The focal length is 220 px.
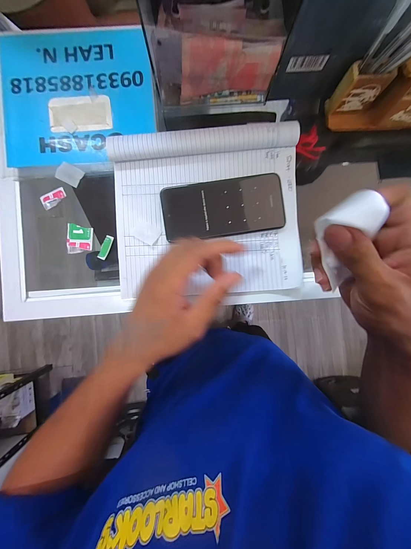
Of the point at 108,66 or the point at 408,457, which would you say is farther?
the point at 108,66

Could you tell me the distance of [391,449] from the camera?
0.194m

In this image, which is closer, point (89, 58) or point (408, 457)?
point (408, 457)

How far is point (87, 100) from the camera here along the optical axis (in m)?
0.313

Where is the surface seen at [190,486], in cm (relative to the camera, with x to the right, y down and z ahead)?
(-1.1, 15.1, 15.7)

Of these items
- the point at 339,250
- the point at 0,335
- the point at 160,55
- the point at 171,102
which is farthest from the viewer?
the point at 0,335

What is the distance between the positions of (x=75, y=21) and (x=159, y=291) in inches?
17.69

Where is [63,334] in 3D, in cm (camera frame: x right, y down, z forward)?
(-88.1, 37.2, 136.5)

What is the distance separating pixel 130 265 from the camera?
30.0cm

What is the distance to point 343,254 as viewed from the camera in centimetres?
17.3

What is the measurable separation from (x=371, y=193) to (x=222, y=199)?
176 mm

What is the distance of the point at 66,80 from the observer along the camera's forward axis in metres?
0.312

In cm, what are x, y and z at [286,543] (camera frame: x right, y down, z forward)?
(4.9, 16.2, 13.2)

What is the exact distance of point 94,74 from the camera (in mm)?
314

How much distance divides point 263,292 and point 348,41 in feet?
0.981

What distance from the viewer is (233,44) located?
235mm

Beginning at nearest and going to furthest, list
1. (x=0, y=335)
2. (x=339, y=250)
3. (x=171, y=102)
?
1. (x=339, y=250)
2. (x=171, y=102)
3. (x=0, y=335)

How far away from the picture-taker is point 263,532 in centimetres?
13.5

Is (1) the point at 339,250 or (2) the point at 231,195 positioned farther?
(2) the point at 231,195

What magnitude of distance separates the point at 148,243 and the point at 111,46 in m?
0.290

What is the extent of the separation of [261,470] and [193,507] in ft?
0.179

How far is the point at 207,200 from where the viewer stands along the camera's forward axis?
0.296m
